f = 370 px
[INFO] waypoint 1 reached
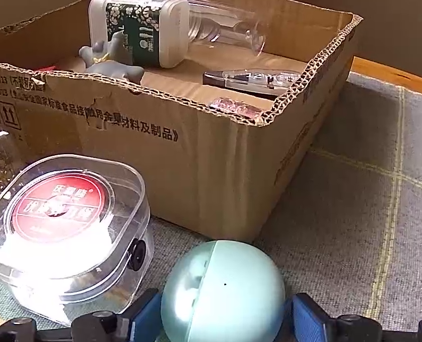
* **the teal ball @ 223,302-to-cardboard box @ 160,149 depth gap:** 4.4 cm
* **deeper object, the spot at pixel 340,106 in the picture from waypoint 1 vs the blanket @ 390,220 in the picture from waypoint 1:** The spot at pixel 340,106 in the picture from waypoint 1
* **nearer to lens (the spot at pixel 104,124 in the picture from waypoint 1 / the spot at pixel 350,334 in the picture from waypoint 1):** The spot at pixel 350,334 in the picture from waypoint 1
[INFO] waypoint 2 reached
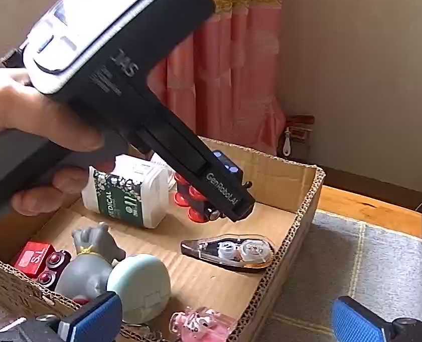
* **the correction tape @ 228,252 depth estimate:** 33.1 cm
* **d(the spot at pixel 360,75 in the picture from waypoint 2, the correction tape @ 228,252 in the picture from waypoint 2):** 109.2 cm
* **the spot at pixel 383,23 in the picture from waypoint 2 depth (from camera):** 108.9 cm
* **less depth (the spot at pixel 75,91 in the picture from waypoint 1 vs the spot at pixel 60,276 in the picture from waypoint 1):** The spot at pixel 60,276 in the picture from waypoint 1
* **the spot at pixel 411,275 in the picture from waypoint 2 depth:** 33.1 cm
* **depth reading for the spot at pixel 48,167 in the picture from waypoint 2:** 17.8 cm
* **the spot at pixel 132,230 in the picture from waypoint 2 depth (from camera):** 37.0 cm
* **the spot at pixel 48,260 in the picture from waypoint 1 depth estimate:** 13.5 cm
